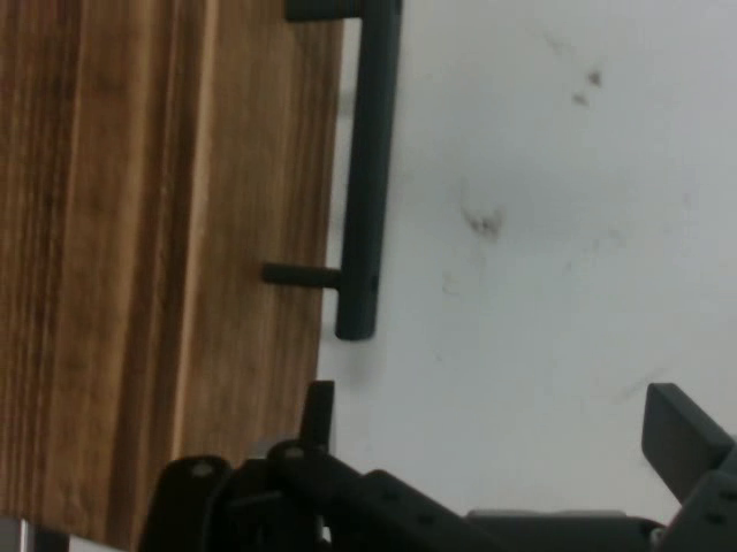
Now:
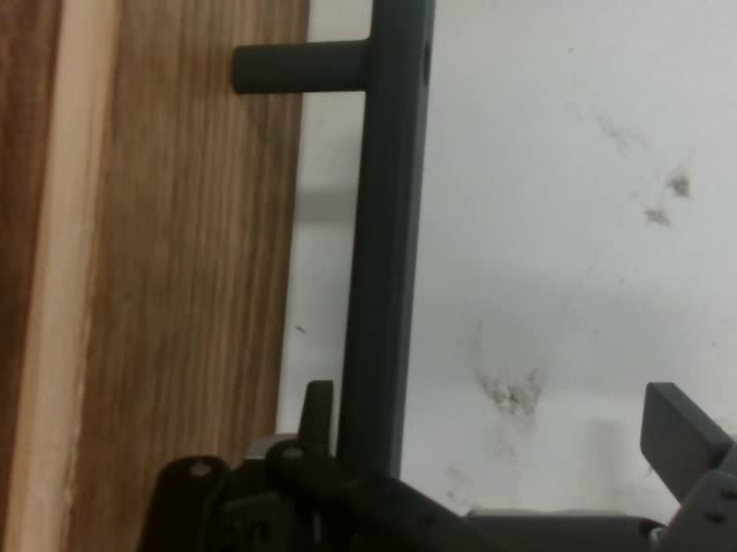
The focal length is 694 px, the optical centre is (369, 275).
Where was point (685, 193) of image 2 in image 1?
[598, 83]
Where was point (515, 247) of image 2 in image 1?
[487, 126]
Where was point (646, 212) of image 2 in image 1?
[573, 97]
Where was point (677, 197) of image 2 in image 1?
[593, 86]
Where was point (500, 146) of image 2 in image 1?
[479, 57]
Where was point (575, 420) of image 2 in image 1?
[522, 237]
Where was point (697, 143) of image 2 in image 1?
[608, 48]
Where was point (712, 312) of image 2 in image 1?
[612, 161]
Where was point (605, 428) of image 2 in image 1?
[541, 241]
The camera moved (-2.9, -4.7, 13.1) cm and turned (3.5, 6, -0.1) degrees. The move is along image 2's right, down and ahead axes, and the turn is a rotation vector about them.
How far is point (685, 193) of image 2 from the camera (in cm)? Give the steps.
Match in image 1: (598, 83)
Lens distortion: small
Without the rotation = (598, 83) rotated by (-3.5, -6, 0.1) degrees = (517, 133)
Disparity in x = 517 − 685 = -168 px
Pixels from centre = 517 − 369 = 148 px
Depth = (focal length × move right − pixels from centre × move ahead) / disparity = (694 × (-2.9) − 148 × 13.1) / (-168) = (-2012.6 − 1938.8) / (-168) = -3951.4 / (-168) = 23.5 cm
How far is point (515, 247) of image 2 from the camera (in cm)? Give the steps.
Match in image 1: (487, 126)
Lens distortion: small
Without the rotation = (487, 126) rotated by (-3.5, -6, 0.1) degrees = (413, 172)
Disparity in x = 413 − 515 = -102 px
Pixels from centre = 413 − 369 = 44 px
Depth = (focal length × move right − pixels from centre × move ahead) / disparity = (694 × (-2.9) − 44 × 13.1) / (-102) = (-2012.6 − 576.4) / (-102) = -2589 / (-102) = 25.4 cm
